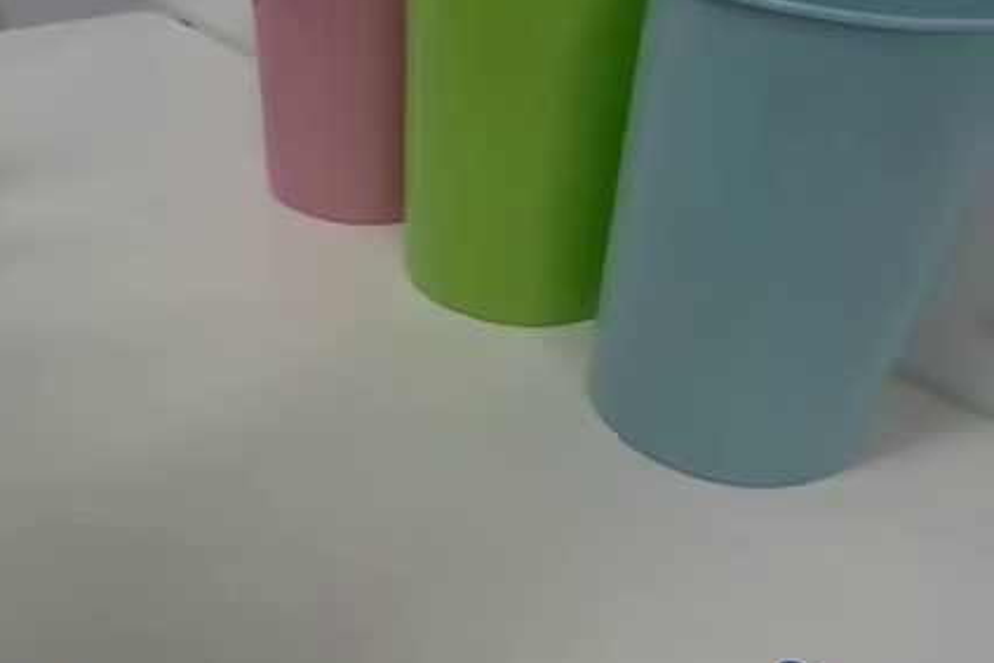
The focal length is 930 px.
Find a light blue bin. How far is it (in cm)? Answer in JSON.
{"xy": [793, 163], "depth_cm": 35.8}
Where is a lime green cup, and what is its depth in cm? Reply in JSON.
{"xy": [522, 27], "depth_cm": 45.6}
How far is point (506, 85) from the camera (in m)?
0.48
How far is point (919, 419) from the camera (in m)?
0.51
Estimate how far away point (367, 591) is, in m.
0.40
